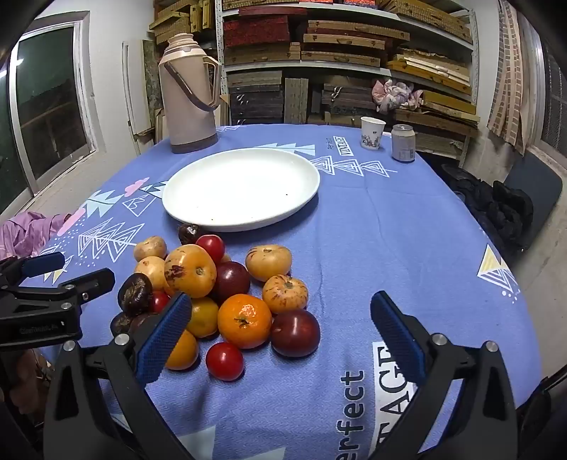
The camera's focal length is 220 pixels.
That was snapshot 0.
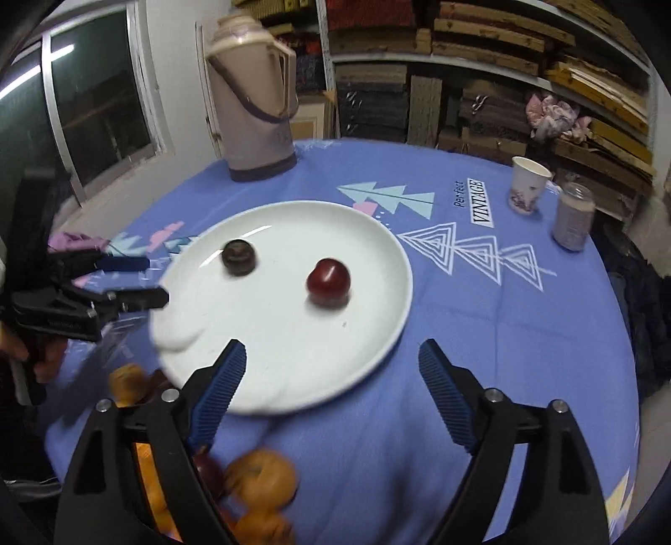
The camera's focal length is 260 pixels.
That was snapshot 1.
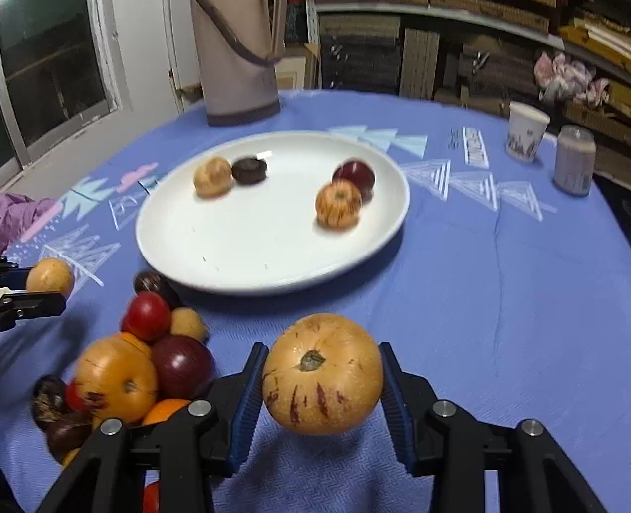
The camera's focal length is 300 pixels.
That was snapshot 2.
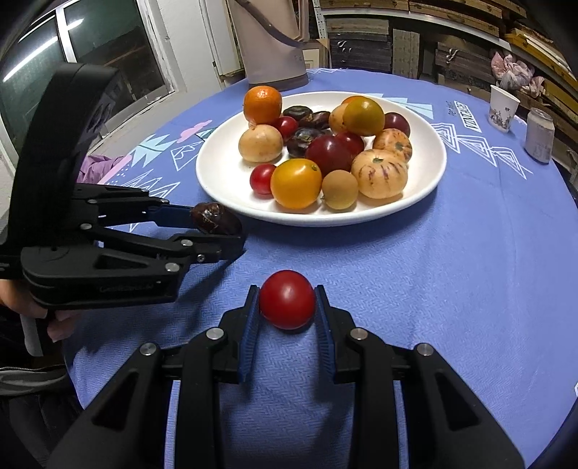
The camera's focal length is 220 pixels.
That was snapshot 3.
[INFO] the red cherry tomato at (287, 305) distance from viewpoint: 10.4 centimetres.
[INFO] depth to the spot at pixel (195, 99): 119.6 centimetres.
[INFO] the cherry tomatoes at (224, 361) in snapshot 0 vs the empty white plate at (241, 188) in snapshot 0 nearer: The cherry tomatoes.
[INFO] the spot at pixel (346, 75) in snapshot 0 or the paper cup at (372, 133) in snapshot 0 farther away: The spot at pixel (346, 75) in snapshot 0.
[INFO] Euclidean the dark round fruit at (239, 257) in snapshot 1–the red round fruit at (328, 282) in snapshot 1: 11.4 centimetres.
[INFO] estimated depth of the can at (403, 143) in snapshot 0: 44.3 centimetres.
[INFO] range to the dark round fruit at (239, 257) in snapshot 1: 26.6 centimetres.
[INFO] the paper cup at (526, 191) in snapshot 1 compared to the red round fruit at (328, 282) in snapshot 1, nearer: The red round fruit.
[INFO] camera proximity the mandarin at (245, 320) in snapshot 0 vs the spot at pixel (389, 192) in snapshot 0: The mandarin at (245, 320) in snapshot 0.
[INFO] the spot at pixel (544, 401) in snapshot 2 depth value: 13.7 centimetres.
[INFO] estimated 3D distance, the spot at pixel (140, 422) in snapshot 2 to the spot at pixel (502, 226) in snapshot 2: 33.8 centimetres.
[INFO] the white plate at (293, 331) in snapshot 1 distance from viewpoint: 22.0 centimetres.
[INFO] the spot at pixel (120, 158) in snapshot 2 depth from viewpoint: 47.8 centimetres.
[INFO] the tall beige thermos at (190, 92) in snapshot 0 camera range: 45.6 centimetres.
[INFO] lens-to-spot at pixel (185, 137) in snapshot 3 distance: 35.9 centimetres.
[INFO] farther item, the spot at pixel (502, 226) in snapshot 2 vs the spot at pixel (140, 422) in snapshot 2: The spot at pixel (502, 226) in snapshot 2.
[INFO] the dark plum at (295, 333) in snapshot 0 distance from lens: 14.7 centimetres.
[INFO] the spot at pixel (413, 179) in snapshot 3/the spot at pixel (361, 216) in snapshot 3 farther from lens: The spot at pixel (413, 179) in snapshot 3.
